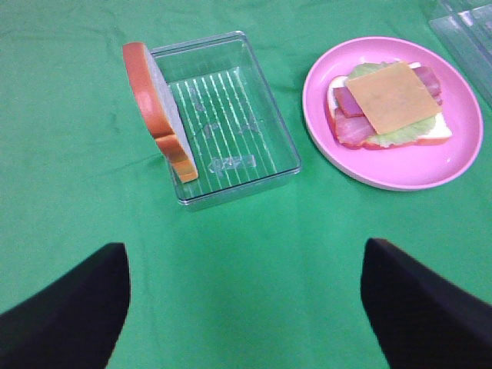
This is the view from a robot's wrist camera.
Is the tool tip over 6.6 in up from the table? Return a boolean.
true
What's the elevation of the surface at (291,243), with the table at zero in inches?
It's 0.0 in up.
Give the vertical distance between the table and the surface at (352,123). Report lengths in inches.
It's 1.2 in up.
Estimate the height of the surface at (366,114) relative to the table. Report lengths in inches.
It's 1.5 in up.
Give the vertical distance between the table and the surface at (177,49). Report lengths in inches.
Its height is 1.7 in.
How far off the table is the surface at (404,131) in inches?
Its height is 1.2 in.
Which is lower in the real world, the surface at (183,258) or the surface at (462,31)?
It's the surface at (183,258).
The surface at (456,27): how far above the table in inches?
It's 0.9 in up.
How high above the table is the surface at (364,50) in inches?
It's 0.8 in up.
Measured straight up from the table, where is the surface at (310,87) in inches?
It's 0.8 in up.
